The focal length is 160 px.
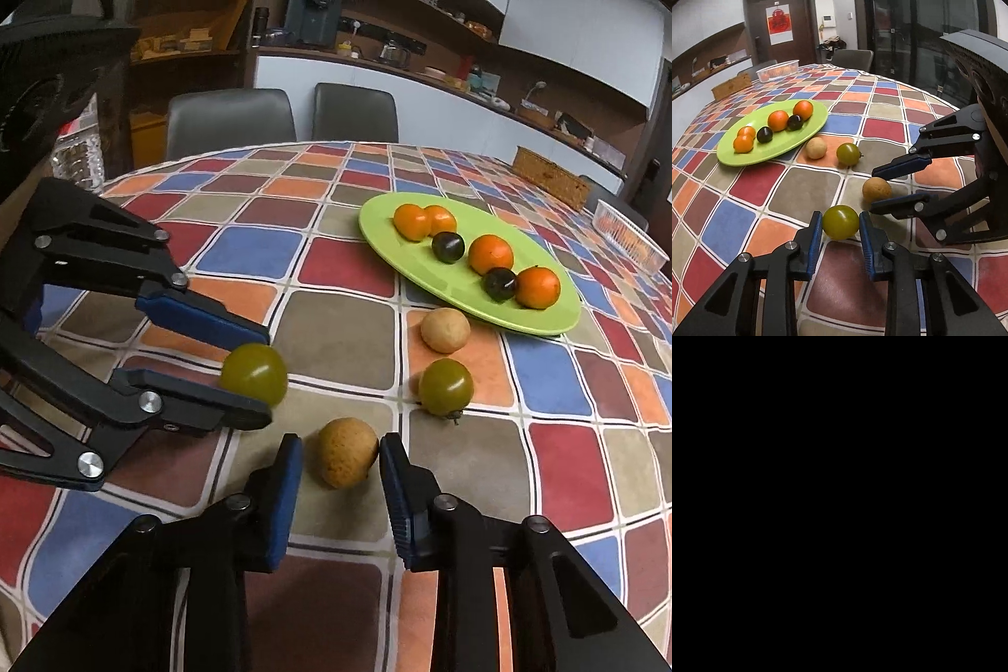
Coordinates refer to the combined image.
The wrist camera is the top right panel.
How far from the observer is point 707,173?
0.692 feet

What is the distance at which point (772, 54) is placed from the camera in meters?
1.696

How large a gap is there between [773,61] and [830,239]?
4.633 ft

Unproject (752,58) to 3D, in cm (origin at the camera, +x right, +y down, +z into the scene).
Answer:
(-109.0, -139.6, 142.1)

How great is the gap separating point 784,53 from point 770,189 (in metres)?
2.449

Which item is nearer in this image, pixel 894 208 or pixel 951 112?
pixel 894 208

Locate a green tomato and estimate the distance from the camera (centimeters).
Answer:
[840, 222], 10.8 centimeters

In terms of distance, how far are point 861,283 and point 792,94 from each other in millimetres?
484

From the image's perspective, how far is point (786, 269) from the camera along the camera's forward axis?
0.059 metres

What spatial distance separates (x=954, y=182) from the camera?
6.34 inches

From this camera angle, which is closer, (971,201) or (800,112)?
(971,201)

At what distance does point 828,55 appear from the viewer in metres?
1.793

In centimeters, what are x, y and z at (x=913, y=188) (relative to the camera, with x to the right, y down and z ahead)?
(8.1, 2.2, 16.2)

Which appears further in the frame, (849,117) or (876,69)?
(876,69)

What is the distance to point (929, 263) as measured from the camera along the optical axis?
0.201ft

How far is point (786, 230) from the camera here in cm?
13.8

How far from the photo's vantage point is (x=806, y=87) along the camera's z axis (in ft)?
1.585

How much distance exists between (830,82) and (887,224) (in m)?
0.508
